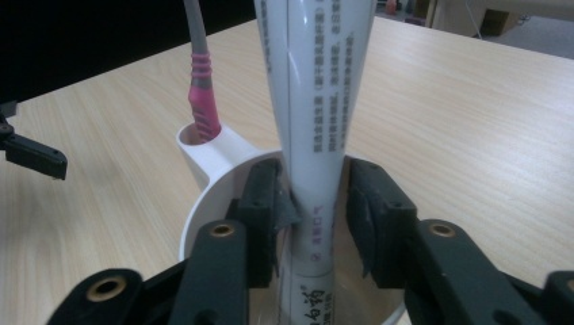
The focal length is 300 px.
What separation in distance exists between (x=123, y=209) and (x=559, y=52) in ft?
7.423

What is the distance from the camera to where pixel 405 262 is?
0.072m

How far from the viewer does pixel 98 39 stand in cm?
48.7

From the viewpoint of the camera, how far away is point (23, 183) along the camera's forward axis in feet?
0.909

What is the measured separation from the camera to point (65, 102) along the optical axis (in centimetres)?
38.5

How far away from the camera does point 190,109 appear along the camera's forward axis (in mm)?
342

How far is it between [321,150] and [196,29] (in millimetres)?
87

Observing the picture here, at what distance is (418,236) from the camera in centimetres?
6.8

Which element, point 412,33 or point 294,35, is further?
point 412,33

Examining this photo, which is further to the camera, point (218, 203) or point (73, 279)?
point (73, 279)

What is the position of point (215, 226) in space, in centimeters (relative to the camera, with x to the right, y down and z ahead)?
(-1.7, 1.5, 7.0)

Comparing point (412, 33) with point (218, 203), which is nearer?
point (218, 203)

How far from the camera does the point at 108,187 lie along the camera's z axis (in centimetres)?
26.1

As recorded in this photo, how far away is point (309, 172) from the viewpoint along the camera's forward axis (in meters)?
0.073

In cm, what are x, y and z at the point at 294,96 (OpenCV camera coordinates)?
(0.2, -1.5, 6.8)

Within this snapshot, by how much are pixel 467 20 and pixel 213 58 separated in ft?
5.794

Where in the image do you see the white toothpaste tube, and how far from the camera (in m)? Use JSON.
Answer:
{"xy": [318, 122], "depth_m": 0.069}

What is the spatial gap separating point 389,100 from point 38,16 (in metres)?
0.512
